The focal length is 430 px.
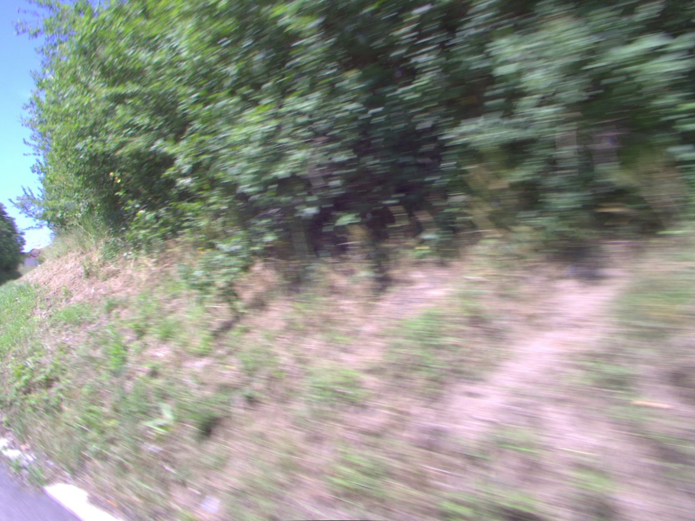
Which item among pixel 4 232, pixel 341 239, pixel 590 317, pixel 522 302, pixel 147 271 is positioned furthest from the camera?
pixel 4 232

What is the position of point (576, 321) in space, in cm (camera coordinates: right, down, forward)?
(124, 32, 236)

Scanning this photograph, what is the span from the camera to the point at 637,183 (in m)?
2.66

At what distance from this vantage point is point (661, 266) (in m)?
2.42

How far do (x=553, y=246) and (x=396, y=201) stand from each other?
1.41m

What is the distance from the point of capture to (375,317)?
10.2ft

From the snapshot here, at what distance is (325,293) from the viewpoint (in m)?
3.49

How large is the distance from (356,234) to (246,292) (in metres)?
1.46

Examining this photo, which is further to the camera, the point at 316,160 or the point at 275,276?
the point at 275,276

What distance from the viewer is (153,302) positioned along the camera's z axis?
15.5 ft

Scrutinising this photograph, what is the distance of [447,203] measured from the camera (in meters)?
3.56

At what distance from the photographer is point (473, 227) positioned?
3.42 m

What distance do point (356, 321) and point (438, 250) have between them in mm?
903

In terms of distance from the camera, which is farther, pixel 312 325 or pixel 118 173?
pixel 118 173

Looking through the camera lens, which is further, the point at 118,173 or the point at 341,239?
the point at 118,173

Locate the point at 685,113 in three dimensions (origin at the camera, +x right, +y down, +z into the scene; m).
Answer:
(1.90, -0.79, 2.48)

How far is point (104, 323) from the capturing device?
5.08 meters

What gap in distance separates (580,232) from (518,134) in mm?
785

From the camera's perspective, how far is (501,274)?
8.96 ft

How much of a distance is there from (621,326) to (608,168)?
1389mm

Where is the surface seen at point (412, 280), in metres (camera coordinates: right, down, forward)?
(0.50, 0.15, 3.32)

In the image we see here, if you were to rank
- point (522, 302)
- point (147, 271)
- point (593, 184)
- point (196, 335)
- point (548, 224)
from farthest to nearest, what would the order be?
point (147, 271) > point (196, 335) > point (593, 184) > point (548, 224) > point (522, 302)

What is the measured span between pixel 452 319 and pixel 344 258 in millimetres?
1278
